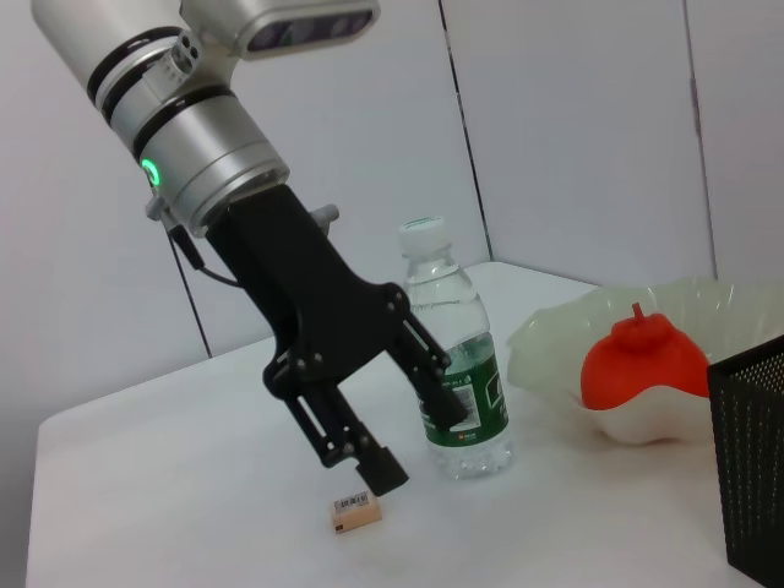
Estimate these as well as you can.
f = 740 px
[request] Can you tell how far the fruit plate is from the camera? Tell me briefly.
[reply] The fruit plate is at a depth of 589 mm.
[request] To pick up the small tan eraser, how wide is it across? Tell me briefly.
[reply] To fit around the small tan eraser, the fingers should spread 21 mm.
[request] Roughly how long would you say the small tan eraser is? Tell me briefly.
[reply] The physical length of the small tan eraser comes to roughly 31 mm.
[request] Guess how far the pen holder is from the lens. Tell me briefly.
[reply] The camera is separated from the pen holder by 326 mm.
